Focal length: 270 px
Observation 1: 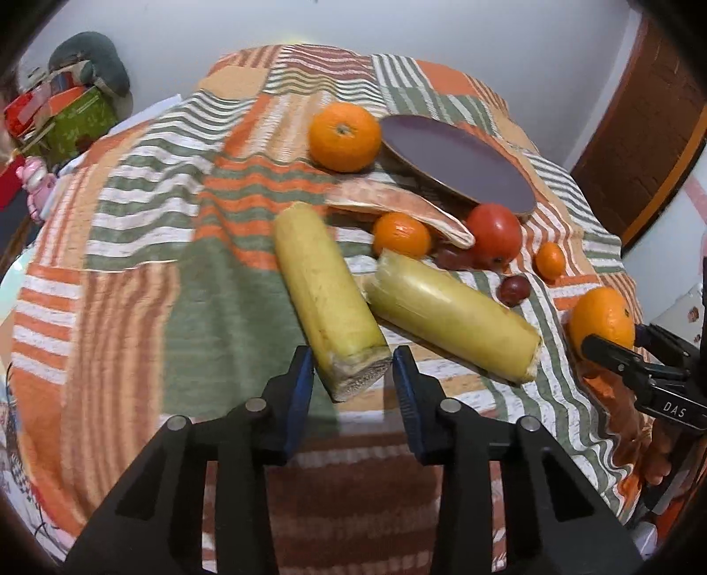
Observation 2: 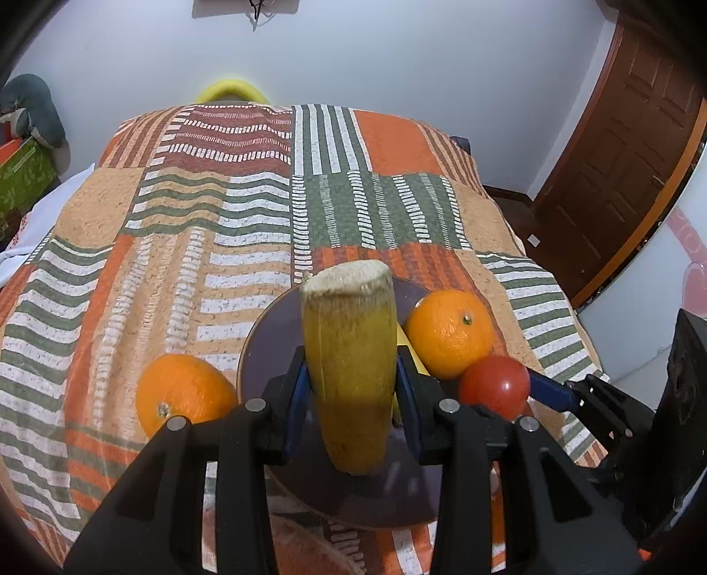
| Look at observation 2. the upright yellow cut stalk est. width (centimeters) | 3.1 |
